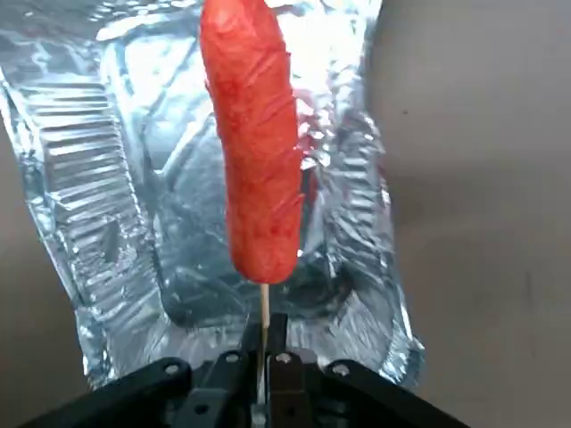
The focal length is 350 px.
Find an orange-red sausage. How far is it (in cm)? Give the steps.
Location: (253, 144)
Edges: (222, 144), (298, 133)
Size in pixels = √((298 − 222)² + (144 − 133)²) = 77 px
Physical size ≈ 2.7 cm
Distance = focal length × physical size / size in pixels = 350 × 2.7 / 77 = 12.3 cm
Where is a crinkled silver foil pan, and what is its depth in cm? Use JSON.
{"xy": [133, 223], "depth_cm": 19.6}
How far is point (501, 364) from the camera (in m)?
0.21
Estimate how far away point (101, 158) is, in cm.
18.8
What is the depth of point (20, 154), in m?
0.18
